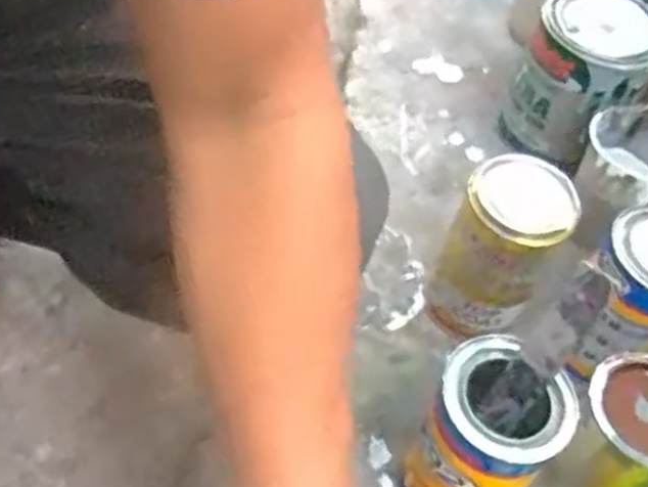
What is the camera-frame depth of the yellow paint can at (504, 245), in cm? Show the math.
Edges: (543, 160), (455, 337)
True span parallel to the image plane ≈ 14.3 cm
Span in pixels = √((543 − 455)² + (337 − 160)²) = 198 px
Focal length ≈ 800 px
Depth = focal length × true span ÷ span in pixels = 800 × 14.3 ÷ 198 = 57.8 cm
